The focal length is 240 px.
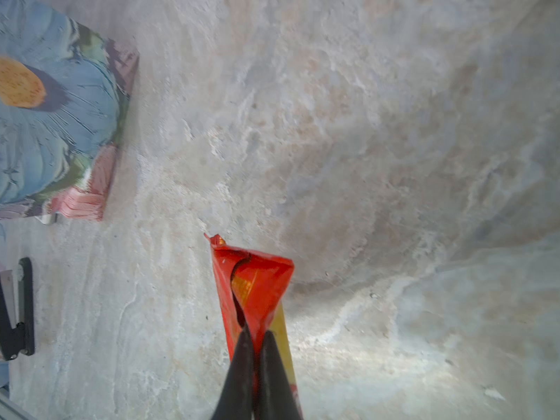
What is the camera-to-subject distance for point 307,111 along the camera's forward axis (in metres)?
0.19

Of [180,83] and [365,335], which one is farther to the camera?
[180,83]

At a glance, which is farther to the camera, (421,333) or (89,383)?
(89,383)

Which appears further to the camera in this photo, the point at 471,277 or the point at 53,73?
the point at 53,73

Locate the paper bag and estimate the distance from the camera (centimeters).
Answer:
(23, 120), 17.8 centimeters

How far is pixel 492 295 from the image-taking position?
0.481 ft

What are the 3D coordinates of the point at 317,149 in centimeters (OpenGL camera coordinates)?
(2.8, 4.4, -18.6)

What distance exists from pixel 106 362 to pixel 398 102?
16.35 inches

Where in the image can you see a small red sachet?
(252,280)

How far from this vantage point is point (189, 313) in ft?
0.77

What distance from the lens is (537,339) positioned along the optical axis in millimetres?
140

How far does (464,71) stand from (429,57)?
2.1 centimetres

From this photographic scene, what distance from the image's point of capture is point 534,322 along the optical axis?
5.54 inches

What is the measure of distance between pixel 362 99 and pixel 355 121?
0.01m

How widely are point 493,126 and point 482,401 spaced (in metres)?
0.15

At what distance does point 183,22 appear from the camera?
24.2cm

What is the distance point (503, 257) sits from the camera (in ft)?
0.48

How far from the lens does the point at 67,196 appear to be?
250 mm

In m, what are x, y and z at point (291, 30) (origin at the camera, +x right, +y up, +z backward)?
(0.008, 0.139, -0.196)
